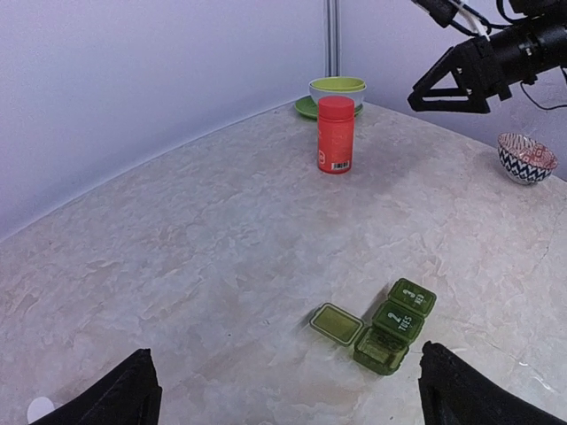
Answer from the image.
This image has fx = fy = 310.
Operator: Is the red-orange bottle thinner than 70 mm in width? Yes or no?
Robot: yes
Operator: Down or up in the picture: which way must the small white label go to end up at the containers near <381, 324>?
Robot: down
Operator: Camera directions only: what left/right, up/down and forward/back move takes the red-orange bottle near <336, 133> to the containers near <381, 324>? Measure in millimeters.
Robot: right 8 mm, down 201 mm, back 185 mm
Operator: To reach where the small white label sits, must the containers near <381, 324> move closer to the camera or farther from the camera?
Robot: farther
